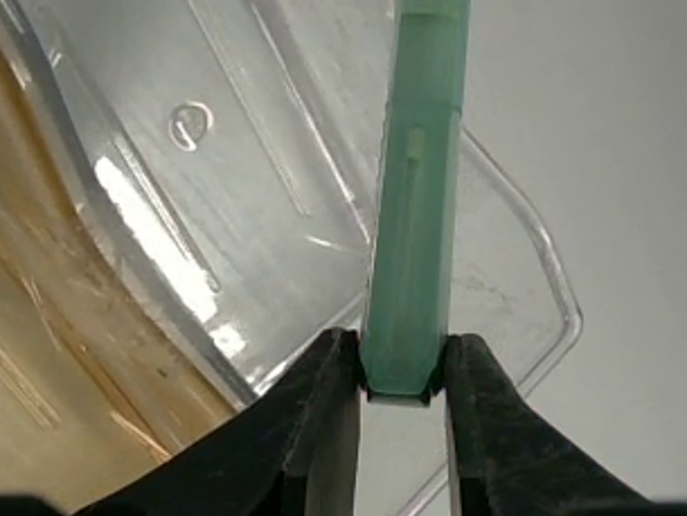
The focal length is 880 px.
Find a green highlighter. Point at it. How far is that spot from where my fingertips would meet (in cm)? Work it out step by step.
Where the fingertips would meet: pixel (401, 348), depth: about 14.9 cm
Green highlighter: pixel (408, 312), depth: about 13.0 cm
Forward = object depth - fingertip depth = 13.0 - 14.9 = -1.9 cm
Right of the fingertips: about 0.2 cm
Down from the fingertips: about -0.7 cm
Straight-line distance = sqrt(forward^2 + right^2 + down^2) = sqrt((-1.9)^2 + 0.2^2 + (-0.7)^2) = 2.0 cm
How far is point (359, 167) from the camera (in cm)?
24.3
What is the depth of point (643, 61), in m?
0.320
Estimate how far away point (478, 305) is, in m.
0.285
